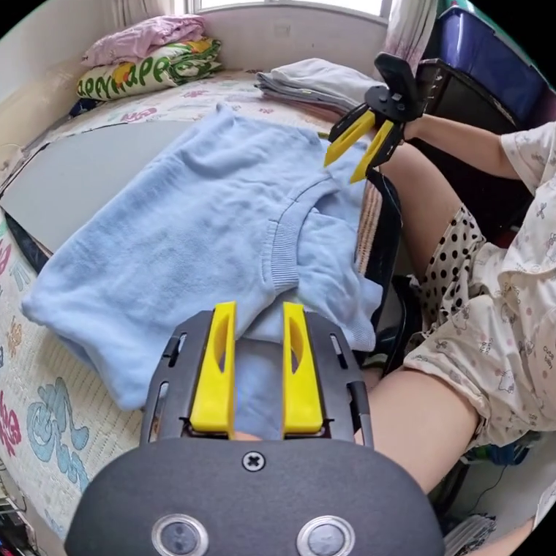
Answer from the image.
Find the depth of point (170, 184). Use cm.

33.8 cm or so.

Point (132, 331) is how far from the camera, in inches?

Depth: 8.4 in.

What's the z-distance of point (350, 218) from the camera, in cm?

Its depth is about 33.8 cm.

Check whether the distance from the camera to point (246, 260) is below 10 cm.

no

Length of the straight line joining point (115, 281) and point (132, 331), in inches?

Estimated: 3.4 in.

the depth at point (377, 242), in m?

Close to 0.349 m.

